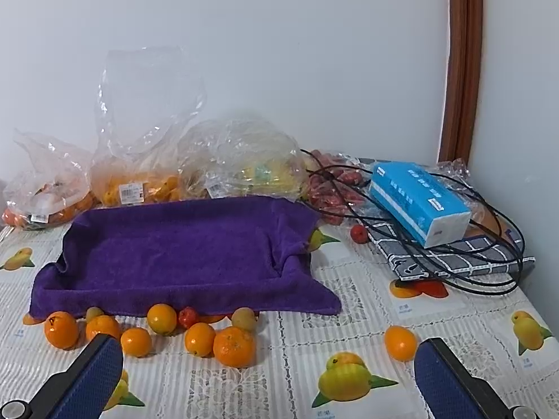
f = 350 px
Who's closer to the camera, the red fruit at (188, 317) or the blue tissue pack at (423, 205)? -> red fruit
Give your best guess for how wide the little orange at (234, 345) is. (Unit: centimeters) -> 4.1
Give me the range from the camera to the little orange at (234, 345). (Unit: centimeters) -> 32.3
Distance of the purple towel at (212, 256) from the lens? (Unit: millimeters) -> 479
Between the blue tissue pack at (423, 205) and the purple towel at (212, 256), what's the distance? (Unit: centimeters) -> 30.0
